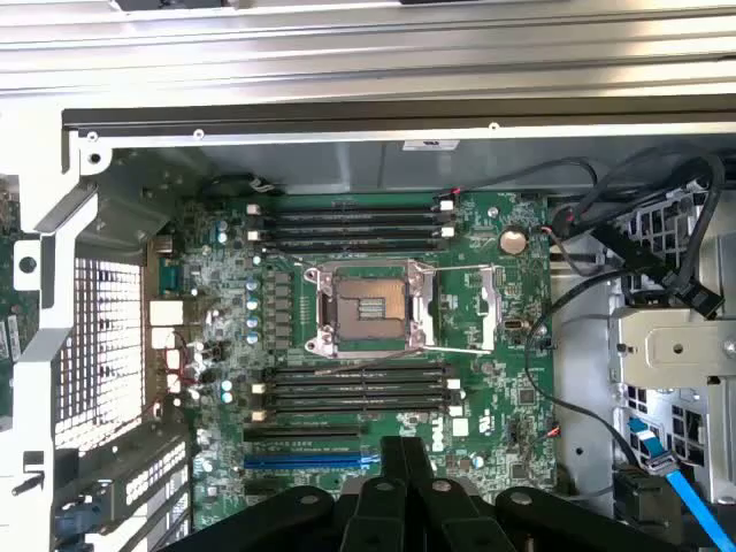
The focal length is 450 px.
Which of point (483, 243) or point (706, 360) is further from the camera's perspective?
point (483, 243)

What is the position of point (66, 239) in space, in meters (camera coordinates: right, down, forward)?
(-0.150, -0.021, 0.224)

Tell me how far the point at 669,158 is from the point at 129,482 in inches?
14.72

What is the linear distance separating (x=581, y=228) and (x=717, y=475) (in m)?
0.186

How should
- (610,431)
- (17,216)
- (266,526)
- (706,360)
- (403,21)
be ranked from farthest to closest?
1. (403,21)
2. (610,431)
3. (17,216)
4. (706,360)
5. (266,526)

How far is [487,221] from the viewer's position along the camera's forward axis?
1.182 ft

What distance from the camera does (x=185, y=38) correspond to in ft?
1.263

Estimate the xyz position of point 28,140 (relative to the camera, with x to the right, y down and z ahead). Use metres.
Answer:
(-0.159, -0.066, 0.210)

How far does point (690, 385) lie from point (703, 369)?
0.012 m

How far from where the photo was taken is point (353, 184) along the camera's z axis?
0.339 metres

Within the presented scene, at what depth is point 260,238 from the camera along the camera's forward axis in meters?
0.345

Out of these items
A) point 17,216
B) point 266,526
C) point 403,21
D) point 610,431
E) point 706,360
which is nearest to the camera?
point 266,526

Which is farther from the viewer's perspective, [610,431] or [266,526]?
[610,431]

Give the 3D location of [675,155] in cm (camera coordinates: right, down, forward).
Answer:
(18.3, -7.4, 26.5)

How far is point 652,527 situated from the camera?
0.915 ft

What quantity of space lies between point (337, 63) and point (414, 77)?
66 mm

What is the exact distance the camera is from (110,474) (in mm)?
255

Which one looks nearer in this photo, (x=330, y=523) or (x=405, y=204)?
(x=330, y=523)

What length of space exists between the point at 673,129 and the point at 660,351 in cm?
13.5

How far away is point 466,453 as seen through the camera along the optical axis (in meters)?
0.353

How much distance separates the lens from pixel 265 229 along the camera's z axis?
1.155 ft

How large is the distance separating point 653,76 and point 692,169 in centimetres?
13.2

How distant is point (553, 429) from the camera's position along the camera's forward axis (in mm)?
344
